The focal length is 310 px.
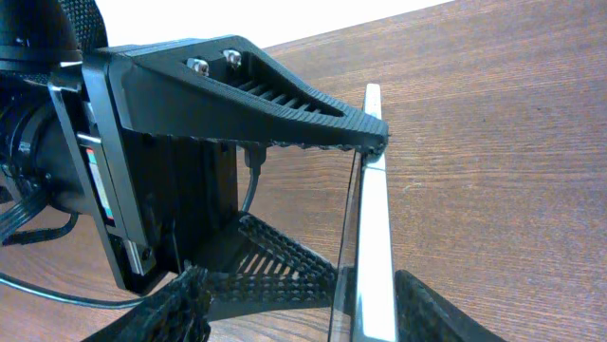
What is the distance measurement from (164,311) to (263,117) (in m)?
0.054

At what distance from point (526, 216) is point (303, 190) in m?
0.216

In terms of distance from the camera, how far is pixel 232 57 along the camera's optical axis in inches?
4.47

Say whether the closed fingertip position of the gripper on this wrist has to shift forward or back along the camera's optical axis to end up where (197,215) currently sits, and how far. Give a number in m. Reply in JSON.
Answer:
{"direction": "forward", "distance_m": 0.051}

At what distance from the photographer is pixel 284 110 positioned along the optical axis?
0.091 metres

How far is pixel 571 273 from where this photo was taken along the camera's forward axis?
0.227 metres

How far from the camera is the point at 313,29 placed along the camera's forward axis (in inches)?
18.28

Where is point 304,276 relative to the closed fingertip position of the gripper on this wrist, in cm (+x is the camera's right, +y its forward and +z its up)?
(0.2, 4.5, -1.4)

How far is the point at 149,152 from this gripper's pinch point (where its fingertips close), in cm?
6.6

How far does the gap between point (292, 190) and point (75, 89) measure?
0.950 ft

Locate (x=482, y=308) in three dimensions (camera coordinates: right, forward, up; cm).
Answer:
(14.4, 24.2, -11.0)

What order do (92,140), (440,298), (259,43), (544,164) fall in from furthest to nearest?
(259,43), (544,164), (92,140), (440,298)

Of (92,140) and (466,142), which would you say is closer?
(92,140)

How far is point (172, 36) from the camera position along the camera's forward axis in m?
0.523

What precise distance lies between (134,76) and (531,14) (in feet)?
1.345

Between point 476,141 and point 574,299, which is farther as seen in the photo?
point 476,141

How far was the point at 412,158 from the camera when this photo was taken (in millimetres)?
321

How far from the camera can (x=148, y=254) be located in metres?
0.132

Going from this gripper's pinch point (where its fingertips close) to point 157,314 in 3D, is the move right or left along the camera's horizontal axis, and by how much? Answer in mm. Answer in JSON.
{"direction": "left", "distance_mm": 30}

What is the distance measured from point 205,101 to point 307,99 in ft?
0.125

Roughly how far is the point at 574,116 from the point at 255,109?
1.036ft

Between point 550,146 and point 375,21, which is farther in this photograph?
point 375,21

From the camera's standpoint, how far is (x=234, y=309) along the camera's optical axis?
130 millimetres

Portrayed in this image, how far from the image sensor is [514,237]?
25.2 centimetres

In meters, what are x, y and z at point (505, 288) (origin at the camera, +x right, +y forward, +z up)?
(0.162, 0.240, -0.093)

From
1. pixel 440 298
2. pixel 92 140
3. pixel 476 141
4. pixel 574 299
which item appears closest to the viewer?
pixel 440 298

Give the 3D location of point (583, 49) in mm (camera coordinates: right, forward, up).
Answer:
(269, 291, 114)
